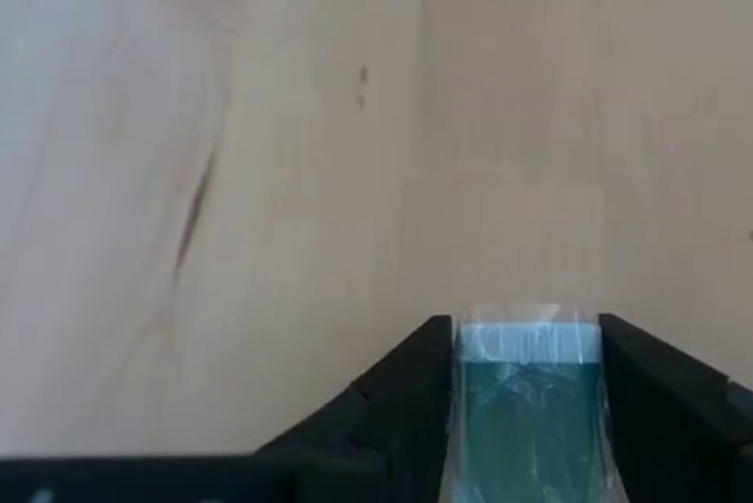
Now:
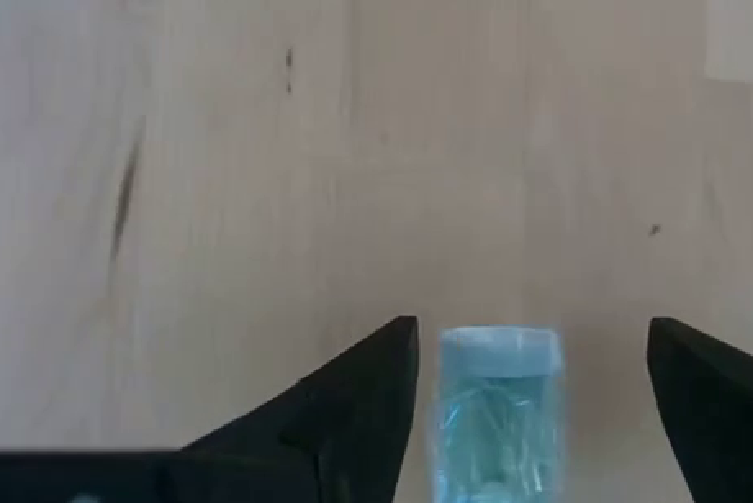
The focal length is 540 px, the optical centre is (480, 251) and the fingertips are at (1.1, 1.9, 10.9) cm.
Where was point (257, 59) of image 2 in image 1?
[331, 76]
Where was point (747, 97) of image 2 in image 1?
out of view
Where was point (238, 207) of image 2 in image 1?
[304, 216]
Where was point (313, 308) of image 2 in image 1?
[372, 317]
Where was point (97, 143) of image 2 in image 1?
[176, 156]
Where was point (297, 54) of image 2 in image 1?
[370, 71]
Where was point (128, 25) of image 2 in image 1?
[213, 49]
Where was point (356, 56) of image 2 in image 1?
[427, 72]
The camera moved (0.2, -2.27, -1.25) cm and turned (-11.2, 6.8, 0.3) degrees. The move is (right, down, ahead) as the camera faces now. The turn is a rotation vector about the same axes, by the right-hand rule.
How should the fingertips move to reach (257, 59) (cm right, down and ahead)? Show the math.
Match in image 1: (331, 76)
Lens distortion: small
Corrected for the turn = (331, 76) rotated by (11.2, -6.8, -0.3) degrees = (240, -60)
Shift in y = -60 − 59 = -119 px
Pixels from centre = -60 − 251 = -311 px
Depth = (focal length × move down − pixels from centre × move ahead) / shift = (540 × (-2.27) − (-311) × (-1.25)) / (-119) = (-1225.8 − 388.75) / (-119) = -1614.55 / (-119) = 13.6 cm
Right of the camera = (x − centre x) × depth / focal length = (257 − 480) × 13.6 / 540 = -5.6 cm
Down from the camera = (y − centre y) × depth / focal length = (59 − 251) × 13.6 / 540 = -4.8 cm
Offset = (right, down, depth) − fingertips = (-5.6, -4.8, 13.6) − (1.1, 1.9, 10.9) = (-6.7, -6.7, 2.7) cm
If I closed now, would that point be between the fingertips? no
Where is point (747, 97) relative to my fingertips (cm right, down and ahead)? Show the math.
Match in image 1: out of view, so can't triangulate
Depth ≈ 14.4 cm
Right of the camera = (x − centre x) × depth / focal length = (747 − 480) × 14.4 / 540 = 7.1 cm
Down from the camera = (y − centre y) × depth / focal length = (97 − 251) × 14.4 / 540 = -4.1 cm
Offset = (right, down, depth) − fingertips = (7.1, -4.1, 14.4) − (1.1, 1.9, 10.9) = (6.0, -6.0, 3.5) cm
If I closed now, would that point be between the fingertips? no
